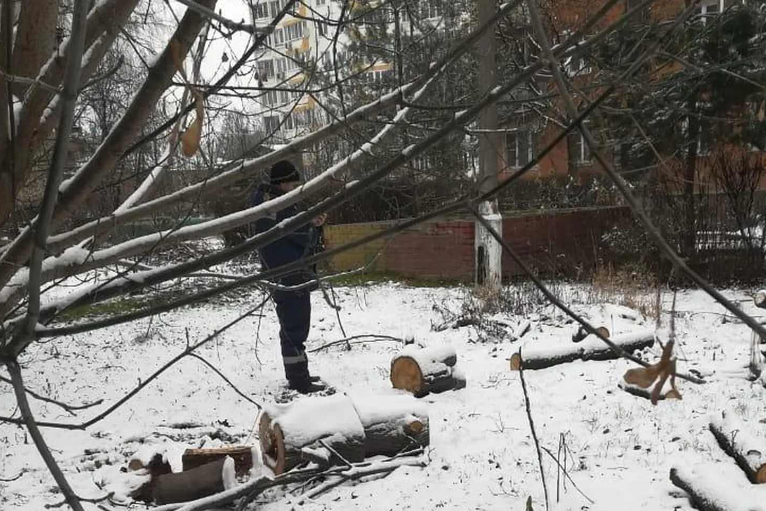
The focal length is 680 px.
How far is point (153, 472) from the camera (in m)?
4.12
